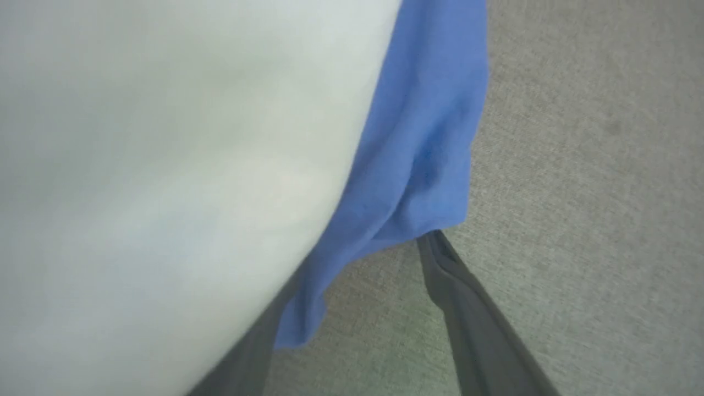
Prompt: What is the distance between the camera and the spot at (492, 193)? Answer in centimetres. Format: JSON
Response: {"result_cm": 9.8}

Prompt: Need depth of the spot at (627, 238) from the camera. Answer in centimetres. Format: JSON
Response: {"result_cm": 10.7}

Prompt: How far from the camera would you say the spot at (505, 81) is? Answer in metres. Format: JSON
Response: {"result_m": 0.101}

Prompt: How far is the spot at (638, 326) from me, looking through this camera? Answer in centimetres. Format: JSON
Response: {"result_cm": 10.7}

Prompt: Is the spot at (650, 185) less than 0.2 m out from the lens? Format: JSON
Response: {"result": true}

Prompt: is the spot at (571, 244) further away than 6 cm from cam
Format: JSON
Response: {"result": true}

